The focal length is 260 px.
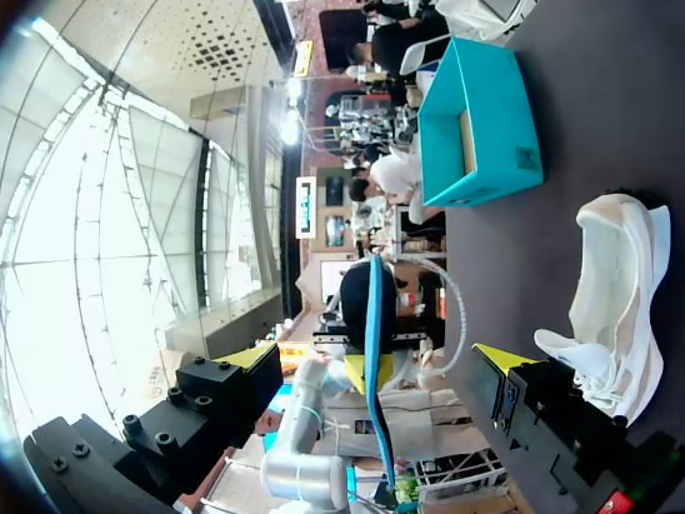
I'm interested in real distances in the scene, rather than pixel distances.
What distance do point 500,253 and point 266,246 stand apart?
7.052 meters

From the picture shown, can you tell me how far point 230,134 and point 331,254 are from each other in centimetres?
440.6

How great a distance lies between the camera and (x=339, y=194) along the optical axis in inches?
292.87

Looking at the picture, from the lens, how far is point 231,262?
634.2 cm

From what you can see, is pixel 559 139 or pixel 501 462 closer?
pixel 559 139

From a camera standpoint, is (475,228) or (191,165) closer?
(475,228)

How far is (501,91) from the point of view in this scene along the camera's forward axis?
1.099 feet

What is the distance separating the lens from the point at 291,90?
18.573 feet

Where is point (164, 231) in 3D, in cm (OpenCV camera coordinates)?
(-372.8, -48.9, 454.4)

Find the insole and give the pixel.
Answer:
(370, 309)

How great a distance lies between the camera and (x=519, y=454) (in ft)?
1.128

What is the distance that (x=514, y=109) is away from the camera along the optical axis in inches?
13.19

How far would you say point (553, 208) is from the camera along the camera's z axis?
325 mm

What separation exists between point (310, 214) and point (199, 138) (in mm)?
3884

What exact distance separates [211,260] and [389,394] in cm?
593.4

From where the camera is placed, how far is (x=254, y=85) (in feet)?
17.197

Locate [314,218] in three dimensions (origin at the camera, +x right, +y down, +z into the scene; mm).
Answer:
(-833, -1127, 7638)

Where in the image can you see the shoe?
(613,309)

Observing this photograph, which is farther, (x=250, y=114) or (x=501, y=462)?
(x=250, y=114)
